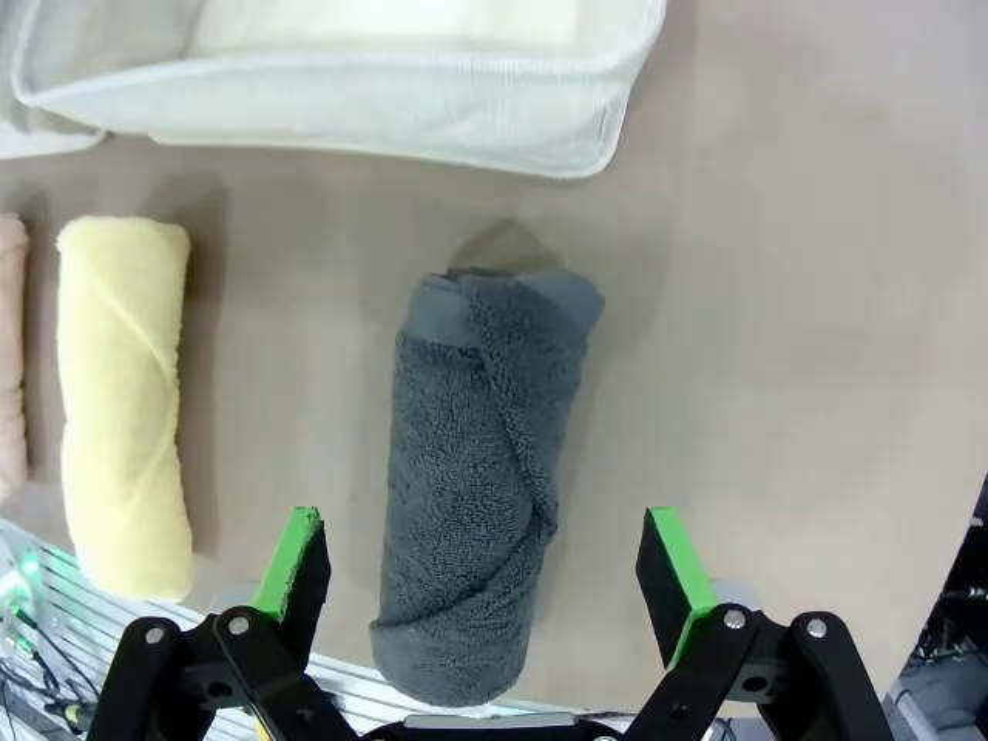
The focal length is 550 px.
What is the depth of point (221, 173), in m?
0.260
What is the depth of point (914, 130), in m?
0.217
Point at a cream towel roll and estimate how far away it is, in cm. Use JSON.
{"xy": [121, 281], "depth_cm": 22.1}
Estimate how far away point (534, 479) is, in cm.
20.4
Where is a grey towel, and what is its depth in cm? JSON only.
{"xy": [491, 343], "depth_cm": 18.1}
